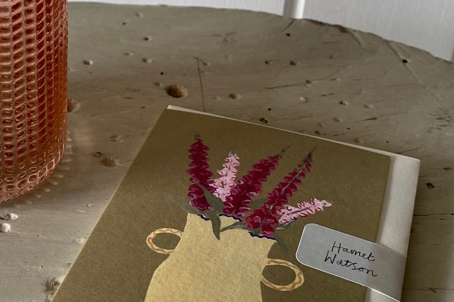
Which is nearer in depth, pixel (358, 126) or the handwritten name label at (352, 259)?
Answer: the handwritten name label at (352, 259)
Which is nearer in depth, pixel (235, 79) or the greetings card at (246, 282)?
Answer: the greetings card at (246, 282)
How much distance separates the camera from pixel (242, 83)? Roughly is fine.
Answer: 57 cm
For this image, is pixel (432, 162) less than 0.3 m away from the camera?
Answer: no
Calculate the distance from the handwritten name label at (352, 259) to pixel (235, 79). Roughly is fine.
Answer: 13 cm
